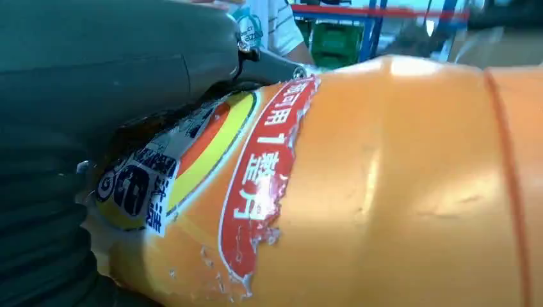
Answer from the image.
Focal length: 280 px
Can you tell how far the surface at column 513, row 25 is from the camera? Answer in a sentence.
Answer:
In this image, the depth of the surface at column 513, row 25 is roughly 20.4 in.
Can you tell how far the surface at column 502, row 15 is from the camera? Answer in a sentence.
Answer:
In this image, the depth of the surface at column 502, row 15 is roughly 20.2 in.
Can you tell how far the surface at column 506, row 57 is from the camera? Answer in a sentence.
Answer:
In this image, the depth of the surface at column 506, row 57 is roughly 20.1 in.
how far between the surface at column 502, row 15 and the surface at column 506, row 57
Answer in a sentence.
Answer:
The distance separating the surface at column 502, row 15 and the surface at column 506, row 57 is roughly 3.2 in.
